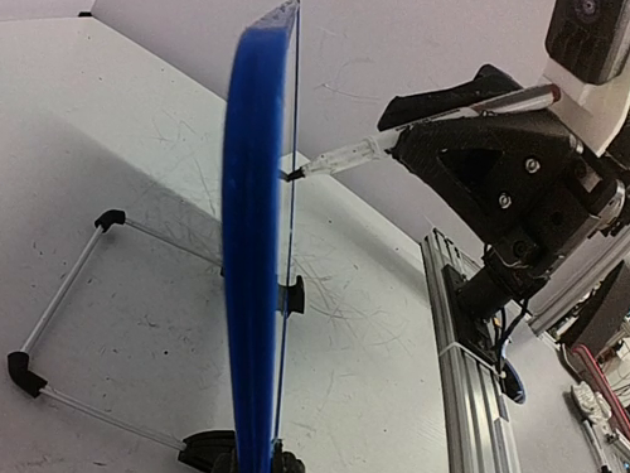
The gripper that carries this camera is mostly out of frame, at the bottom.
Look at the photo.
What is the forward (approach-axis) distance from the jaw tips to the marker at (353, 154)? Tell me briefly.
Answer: Roughly 9.2 cm.
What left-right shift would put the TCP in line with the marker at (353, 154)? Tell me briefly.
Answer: About 3.4 cm right, I think.
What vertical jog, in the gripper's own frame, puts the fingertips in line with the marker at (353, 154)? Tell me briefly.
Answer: Offset is 5.2 cm up.
